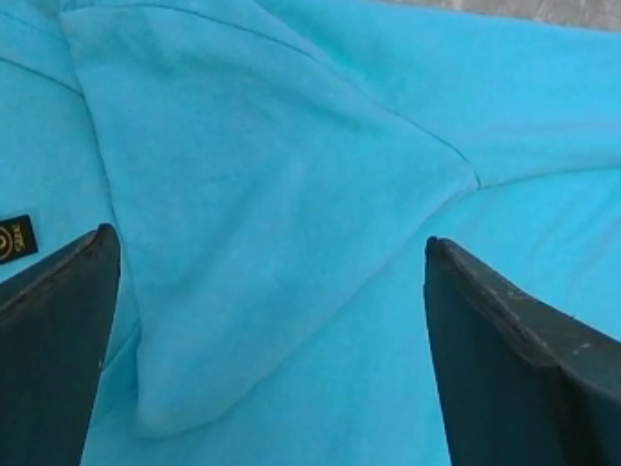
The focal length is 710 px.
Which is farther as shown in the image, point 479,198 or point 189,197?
point 479,198

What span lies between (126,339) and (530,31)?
257 mm

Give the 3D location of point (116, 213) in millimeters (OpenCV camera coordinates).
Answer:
(-79, -8, 285)

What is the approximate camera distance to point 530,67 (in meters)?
0.369

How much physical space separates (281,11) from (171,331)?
0.478ft

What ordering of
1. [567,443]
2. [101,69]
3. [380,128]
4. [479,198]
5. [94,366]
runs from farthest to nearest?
[479,198], [380,128], [101,69], [94,366], [567,443]

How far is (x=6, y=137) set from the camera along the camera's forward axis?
0.883 feet

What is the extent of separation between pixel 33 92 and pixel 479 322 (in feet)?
0.737

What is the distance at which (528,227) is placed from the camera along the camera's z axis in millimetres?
375

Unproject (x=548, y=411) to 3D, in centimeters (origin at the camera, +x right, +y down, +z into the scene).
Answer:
(2.6, 1.9, 7.9)

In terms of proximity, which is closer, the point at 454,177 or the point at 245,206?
the point at 245,206

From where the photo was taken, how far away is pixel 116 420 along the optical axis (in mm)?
290

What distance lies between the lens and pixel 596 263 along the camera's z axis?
39.6 centimetres

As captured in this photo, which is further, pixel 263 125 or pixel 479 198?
pixel 479 198

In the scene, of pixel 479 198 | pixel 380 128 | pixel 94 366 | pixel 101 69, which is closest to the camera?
pixel 94 366

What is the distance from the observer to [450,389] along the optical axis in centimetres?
12.7

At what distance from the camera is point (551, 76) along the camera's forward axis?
1.229 ft

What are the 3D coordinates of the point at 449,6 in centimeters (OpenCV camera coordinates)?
(7.2, -11.7, 35.5)

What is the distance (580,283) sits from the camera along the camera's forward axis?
0.391m

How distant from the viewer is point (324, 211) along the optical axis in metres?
0.314

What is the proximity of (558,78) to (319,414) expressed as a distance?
0.710 ft

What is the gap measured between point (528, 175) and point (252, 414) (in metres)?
0.184

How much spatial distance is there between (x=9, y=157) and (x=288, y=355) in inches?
5.68
